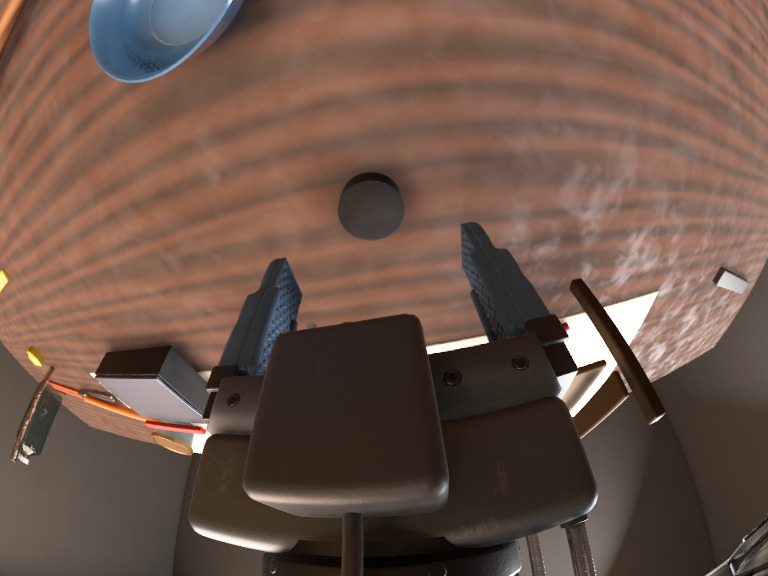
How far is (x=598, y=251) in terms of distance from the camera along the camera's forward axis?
0.234m

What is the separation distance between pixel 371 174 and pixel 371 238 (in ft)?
0.143

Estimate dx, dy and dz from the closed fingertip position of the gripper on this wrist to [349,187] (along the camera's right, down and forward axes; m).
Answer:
(-0.017, -0.048, 0.017)

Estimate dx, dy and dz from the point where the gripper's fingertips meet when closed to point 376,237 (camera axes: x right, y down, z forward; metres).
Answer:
(-0.001, -0.019, 0.038)

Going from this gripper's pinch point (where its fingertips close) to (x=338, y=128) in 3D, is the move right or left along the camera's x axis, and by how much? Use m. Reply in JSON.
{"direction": "left", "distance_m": 0.024}

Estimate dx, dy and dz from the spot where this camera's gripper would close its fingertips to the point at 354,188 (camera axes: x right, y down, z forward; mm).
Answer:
(-14, -47, 16)

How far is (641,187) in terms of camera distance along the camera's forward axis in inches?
7.36

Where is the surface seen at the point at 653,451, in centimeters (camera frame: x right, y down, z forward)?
(212.7, 129.1, 131.9)

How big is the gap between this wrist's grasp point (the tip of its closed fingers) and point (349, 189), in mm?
53

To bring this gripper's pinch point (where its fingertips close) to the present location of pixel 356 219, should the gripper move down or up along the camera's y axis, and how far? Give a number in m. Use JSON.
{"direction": "up", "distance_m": 0.029}

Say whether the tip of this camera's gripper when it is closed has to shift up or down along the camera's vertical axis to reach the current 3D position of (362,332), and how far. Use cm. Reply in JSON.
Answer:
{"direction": "down", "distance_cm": 2.3}

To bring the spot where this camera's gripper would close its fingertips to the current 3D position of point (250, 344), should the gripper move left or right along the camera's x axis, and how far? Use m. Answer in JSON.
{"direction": "left", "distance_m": 0.047}

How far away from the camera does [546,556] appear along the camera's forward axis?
109.3cm

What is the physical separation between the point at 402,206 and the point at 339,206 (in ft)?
0.134

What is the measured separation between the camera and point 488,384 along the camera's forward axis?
6.3 centimetres

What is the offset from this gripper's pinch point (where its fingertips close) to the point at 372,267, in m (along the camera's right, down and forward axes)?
(-0.005, -0.002, 0.080)

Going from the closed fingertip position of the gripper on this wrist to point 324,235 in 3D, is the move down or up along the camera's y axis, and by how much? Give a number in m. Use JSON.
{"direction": "up", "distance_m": 0.025}

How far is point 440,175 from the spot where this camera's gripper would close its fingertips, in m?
0.083

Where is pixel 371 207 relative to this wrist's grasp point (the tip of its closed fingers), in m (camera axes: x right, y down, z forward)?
(-0.003, -0.035, 0.018)
